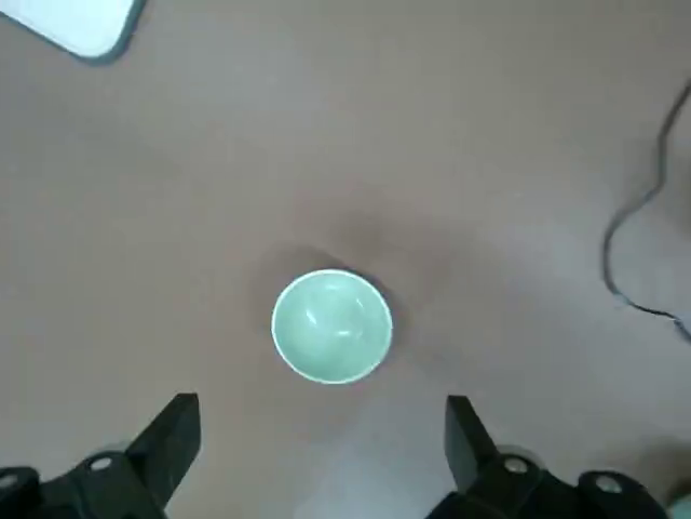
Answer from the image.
Query: Are the gripper fingertips closer than 51 centimeters to the small green bowl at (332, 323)? (Y/N)
Result: Y.
